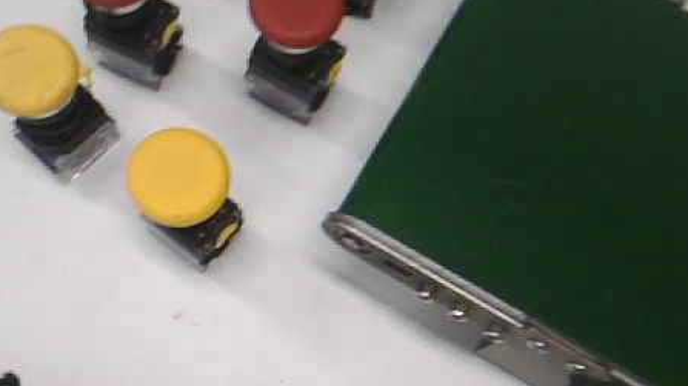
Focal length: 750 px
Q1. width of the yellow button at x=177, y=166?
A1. 3.7 centimeters.

